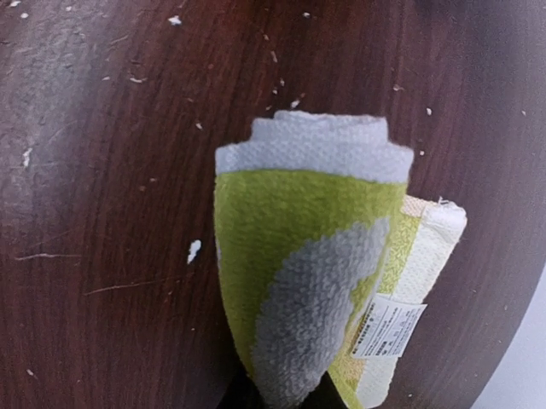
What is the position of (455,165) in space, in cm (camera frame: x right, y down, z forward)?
(10.1, -2.1, 14.2)

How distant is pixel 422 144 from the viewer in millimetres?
127

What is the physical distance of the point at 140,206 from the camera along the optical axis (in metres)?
0.084

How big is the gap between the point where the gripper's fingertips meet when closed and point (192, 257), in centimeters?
4.7

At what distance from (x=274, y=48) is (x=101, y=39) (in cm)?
5.7

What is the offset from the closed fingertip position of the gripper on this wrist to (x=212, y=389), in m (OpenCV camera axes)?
(-0.031, 0.031, 0.018)

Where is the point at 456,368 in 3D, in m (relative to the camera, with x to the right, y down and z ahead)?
(0.187, 0.173, 0.227)

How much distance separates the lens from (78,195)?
2.97 inches

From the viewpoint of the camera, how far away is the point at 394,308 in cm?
10.8

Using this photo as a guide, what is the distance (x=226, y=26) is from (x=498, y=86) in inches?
7.45

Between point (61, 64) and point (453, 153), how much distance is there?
0.594ft

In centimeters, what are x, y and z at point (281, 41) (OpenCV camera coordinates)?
(0.1, -5.6, 9.0)

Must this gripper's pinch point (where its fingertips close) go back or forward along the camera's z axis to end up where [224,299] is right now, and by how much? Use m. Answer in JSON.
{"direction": "back", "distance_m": 0.026}

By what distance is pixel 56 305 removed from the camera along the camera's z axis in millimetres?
78

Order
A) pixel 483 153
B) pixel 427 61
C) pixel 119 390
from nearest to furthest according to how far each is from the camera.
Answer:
pixel 119 390 → pixel 427 61 → pixel 483 153

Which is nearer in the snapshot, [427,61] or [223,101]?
[223,101]

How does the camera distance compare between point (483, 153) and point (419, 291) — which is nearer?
point (419, 291)

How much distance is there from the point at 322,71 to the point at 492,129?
0.142 m

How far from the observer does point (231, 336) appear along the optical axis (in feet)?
0.354

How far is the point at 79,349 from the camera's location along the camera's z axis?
0.083 metres

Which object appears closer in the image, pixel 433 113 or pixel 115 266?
pixel 115 266

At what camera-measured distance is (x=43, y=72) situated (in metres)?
0.062

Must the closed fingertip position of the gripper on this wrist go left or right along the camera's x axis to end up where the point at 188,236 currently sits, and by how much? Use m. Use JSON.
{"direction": "left", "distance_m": 0.031}

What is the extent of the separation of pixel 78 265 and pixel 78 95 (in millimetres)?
54

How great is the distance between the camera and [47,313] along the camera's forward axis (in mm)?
76

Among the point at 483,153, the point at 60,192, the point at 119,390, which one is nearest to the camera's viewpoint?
the point at 60,192

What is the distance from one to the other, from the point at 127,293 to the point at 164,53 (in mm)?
80
